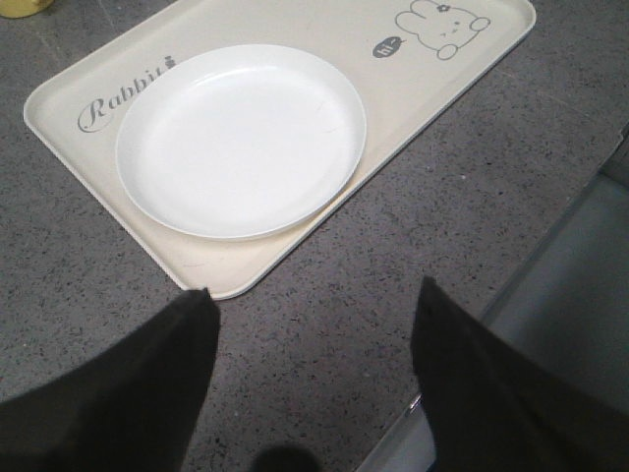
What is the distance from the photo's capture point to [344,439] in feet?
0.854

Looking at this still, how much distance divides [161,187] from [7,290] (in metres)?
0.120

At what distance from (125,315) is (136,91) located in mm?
200

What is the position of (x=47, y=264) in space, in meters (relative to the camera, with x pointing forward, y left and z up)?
(0.331, 0.182, -0.034)

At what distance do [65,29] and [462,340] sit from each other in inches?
19.92

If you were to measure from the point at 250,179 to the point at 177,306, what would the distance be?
0.253 metres

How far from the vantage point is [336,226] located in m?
0.330

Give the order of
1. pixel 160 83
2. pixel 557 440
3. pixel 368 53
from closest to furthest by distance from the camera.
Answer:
pixel 557 440 → pixel 160 83 → pixel 368 53

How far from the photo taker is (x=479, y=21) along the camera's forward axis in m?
0.427

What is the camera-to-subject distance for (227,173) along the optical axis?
1.166 feet

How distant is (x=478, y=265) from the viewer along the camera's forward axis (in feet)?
1.008

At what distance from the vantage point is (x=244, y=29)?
447 millimetres

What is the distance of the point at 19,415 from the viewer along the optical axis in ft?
0.218

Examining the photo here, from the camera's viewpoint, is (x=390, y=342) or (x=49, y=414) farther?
(x=390, y=342)

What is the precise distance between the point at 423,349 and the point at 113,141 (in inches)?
13.35

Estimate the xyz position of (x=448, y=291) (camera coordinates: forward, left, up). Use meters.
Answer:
(0.299, -0.082, -0.048)

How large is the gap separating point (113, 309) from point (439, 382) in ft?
0.853

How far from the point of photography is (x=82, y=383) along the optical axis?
0.245 ft

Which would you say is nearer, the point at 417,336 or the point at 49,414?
the point at 49,414

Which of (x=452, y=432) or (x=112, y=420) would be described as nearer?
(x=112, y=420)

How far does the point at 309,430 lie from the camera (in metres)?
0.264

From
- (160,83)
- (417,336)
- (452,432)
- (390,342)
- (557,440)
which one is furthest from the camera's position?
(160,83)

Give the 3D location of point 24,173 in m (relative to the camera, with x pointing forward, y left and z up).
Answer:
(0.376, 0.225, 0.031)
